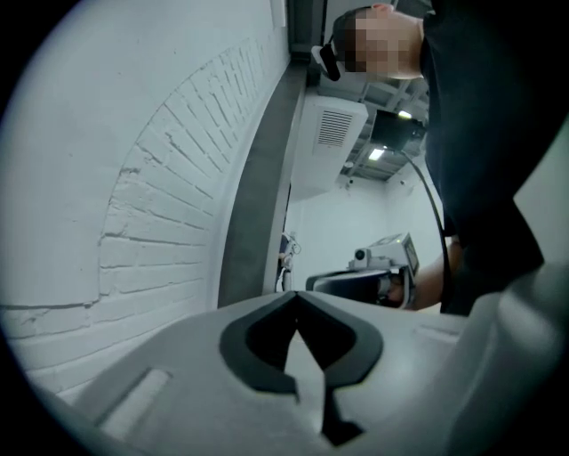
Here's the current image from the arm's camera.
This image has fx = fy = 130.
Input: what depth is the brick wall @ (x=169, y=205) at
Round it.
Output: Approximately 11 inches
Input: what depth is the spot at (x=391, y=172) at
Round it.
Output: Approximately 114 inches
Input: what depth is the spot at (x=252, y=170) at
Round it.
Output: Approximately 25 inches
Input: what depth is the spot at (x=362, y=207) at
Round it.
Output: Approximately 127 inches
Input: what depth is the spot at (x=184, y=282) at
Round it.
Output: Approximately 14 inches
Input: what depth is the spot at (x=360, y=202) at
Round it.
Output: Approximately 128 inches
